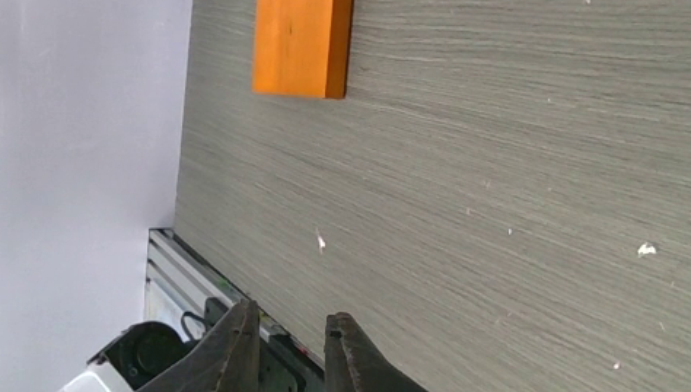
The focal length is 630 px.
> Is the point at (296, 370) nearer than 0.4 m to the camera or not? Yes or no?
no
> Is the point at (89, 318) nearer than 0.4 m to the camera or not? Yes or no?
no
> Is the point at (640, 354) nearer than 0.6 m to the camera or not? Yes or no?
yes
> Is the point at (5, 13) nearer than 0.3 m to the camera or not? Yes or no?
no
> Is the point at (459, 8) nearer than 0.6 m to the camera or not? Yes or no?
yes
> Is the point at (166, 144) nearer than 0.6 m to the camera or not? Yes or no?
no
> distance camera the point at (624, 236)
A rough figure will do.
0.33 m
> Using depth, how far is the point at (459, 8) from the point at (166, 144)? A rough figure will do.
0.54 m
